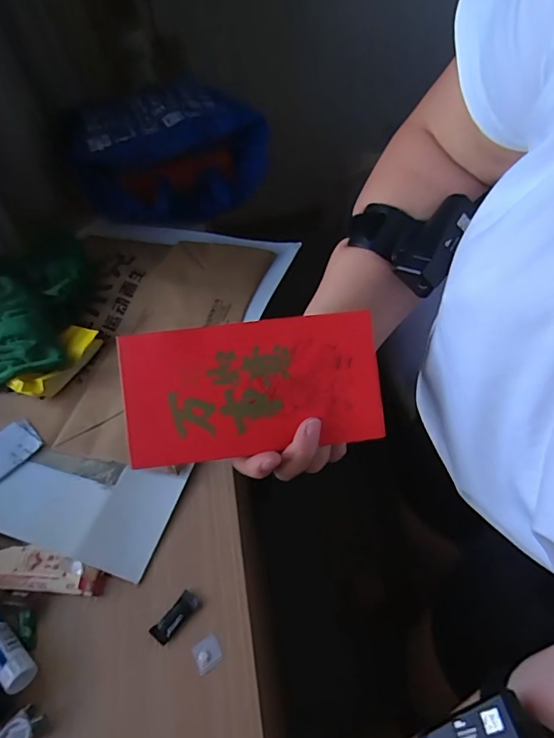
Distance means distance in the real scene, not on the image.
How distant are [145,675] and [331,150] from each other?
0.914m

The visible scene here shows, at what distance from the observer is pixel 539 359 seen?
0.240 m

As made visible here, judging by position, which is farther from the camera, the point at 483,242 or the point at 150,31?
the point at 150,31

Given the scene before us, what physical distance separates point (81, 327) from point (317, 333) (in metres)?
0.399

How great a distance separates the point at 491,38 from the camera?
25.5 centimetres

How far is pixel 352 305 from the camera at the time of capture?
1.145 feet

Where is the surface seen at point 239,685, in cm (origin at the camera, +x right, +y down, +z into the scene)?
(-2.9, 25.1, 36.6)

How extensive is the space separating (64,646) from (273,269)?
500 millimetres

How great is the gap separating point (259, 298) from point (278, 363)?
314mm

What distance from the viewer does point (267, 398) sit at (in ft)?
1.035

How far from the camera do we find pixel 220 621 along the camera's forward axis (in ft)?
1.294

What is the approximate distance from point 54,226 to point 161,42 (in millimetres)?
755

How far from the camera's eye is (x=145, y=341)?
309 mm

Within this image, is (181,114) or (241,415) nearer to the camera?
(241,415)

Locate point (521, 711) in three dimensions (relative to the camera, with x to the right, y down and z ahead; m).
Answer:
(0.148, 0.208, 0.279)

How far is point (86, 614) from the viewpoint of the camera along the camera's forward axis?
403 mm

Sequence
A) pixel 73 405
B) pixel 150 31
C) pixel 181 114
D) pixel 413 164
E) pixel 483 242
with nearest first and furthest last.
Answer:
pixel 483 242 < pixel 413 164 < pixel 73 405 < pixel 181 114 < pixel 150 31

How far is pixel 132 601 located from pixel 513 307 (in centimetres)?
38.3

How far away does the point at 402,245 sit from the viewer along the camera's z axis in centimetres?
33.7

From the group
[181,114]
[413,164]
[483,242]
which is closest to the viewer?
[483,242]

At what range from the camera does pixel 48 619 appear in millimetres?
404

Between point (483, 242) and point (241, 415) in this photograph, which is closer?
point (483, 242)

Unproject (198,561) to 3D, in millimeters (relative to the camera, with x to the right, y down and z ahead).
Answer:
(-72, 175, 421)
